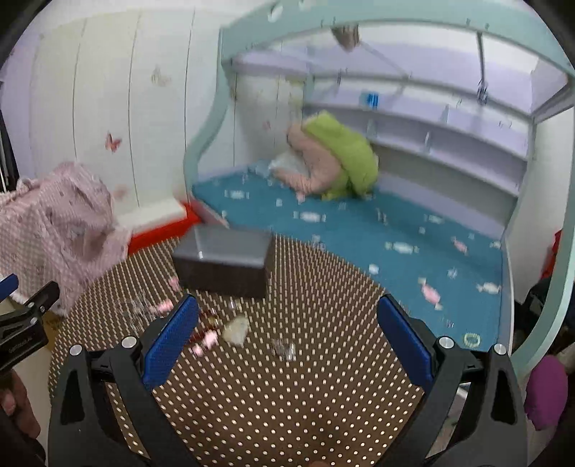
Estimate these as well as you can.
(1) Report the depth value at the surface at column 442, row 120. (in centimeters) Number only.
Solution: 106.0
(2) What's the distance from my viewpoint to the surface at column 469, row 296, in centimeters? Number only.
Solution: 64.4
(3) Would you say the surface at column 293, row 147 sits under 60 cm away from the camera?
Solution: no
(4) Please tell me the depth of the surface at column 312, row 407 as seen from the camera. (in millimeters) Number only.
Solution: 183
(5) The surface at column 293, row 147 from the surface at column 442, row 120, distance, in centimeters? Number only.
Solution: 107.3
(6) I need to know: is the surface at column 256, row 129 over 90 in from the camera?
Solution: no
